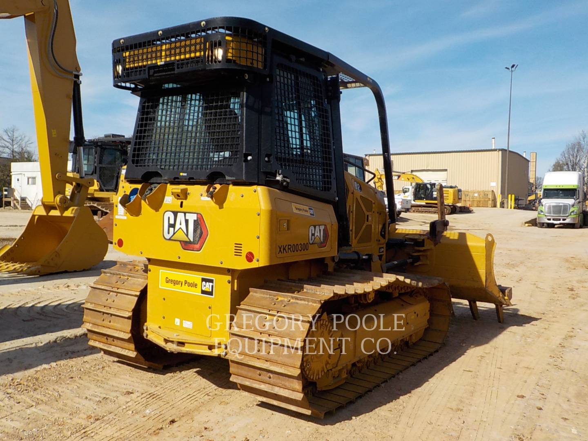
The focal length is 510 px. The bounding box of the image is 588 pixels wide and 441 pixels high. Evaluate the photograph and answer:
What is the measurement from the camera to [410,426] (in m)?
3.89

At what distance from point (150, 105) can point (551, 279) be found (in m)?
9.53

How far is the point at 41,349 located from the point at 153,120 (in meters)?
2.85

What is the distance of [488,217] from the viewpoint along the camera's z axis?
107 ft

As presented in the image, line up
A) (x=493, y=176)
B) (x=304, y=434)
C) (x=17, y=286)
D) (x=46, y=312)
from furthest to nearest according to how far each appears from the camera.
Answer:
(x=493, y=176), (x=17, y=286), (x=46, y=312), (x=304, y=434)

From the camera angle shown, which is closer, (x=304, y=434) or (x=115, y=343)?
(x=304, y=434)

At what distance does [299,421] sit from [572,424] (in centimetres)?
213

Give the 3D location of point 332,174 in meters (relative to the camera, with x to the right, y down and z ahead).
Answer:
(0.36, -0.43, 4.75)

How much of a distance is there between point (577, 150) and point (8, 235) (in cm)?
6453

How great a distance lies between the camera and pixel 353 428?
381 centimetres

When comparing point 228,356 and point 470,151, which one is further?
point 470,151

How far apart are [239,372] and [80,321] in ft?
11.9

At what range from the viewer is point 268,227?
3.77 m

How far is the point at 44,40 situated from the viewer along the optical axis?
26.5ft

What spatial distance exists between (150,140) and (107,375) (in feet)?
7.39

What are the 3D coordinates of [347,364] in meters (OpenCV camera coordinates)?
(0.47, 1.28, 4.51)

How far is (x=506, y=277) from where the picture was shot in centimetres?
1111

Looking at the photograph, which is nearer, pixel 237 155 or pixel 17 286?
pixel 237 155

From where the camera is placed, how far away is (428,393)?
4566 millimetres

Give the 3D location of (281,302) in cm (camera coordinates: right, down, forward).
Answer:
(-9, 62, 386)

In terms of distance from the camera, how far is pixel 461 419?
404 centimetres

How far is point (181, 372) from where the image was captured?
16.3 ft

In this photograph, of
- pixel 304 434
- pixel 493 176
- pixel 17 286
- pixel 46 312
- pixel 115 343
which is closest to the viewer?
pixel 304 434
